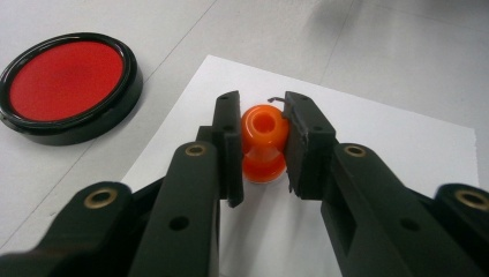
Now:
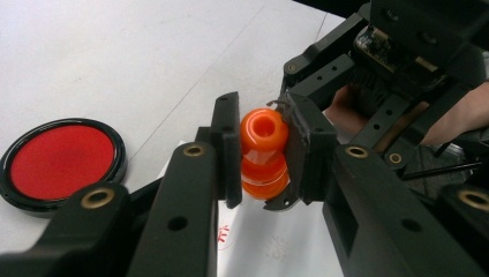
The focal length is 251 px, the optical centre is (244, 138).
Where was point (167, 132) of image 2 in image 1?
[191, 46]
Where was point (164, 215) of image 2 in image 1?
on the gripper
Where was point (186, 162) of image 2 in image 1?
on the gripper
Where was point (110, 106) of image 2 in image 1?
[123, 24]
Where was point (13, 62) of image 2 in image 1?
out of view
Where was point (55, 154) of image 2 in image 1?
[57, 72]
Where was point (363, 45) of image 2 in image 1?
out of view
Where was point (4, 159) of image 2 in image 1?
[2, 80]
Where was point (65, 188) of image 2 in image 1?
[67, 109]
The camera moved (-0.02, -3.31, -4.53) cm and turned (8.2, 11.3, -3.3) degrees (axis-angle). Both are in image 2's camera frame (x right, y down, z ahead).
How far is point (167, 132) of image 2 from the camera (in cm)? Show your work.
Same point in image 1: (191, 46)
Lens distortion: small
Corrected for the turn = (191, 46) rotated by (-8.2, -11.3, 3.3) degrees = (144, 76)
Parallax in y = 76 − 132 = -56 px
Pixels from centre = 76 − 138 = -62 px
Depth = (focal length × move down − pixels from centre × move ahead) / parallax = (251 × (-3.31) − (-62) × (-4.53)) / (-56) = (-830.81 − 280.86) / (-56) = -1111.67 / (-56) = 19.9 cm
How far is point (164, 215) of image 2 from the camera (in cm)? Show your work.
Same point in image 1: it moves with the camera, so can't triangulate
Estimated depth ≈ 5.0 cm
